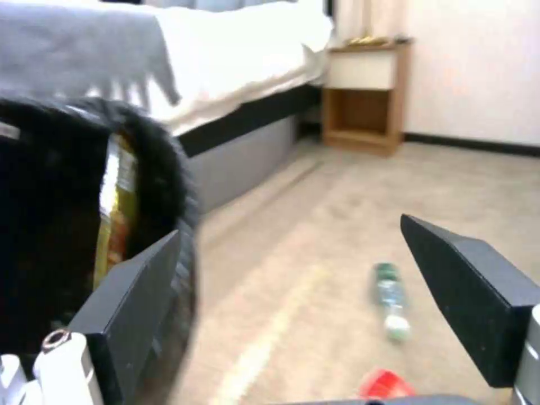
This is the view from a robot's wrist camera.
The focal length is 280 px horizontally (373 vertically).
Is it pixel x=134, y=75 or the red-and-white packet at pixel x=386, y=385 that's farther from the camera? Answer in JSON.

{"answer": "pixel x=134, y=75"}

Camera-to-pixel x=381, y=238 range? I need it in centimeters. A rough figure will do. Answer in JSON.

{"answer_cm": 90}

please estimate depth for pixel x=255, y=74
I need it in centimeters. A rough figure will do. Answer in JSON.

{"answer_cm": 111}

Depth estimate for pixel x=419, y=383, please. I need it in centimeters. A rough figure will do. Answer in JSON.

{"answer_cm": 51}

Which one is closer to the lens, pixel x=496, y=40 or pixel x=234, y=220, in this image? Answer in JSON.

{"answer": "pixel x=234, y=220"}

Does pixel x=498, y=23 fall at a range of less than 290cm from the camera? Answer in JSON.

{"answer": true}

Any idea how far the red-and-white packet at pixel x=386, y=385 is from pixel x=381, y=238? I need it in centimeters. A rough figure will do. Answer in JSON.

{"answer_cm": 48}

